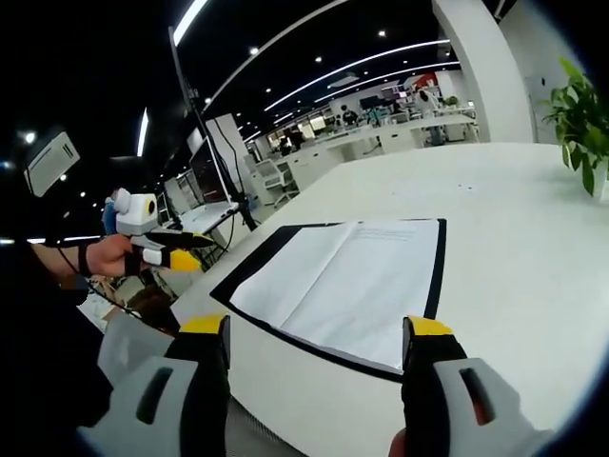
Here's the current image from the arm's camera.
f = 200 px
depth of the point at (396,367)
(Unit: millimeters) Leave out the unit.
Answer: 162
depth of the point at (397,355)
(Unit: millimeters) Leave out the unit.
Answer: 171
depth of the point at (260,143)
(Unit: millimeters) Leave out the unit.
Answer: 5172
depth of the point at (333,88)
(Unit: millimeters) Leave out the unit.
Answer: 4896
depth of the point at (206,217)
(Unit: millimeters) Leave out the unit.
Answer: 676
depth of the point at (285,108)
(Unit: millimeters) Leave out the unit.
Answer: 4993
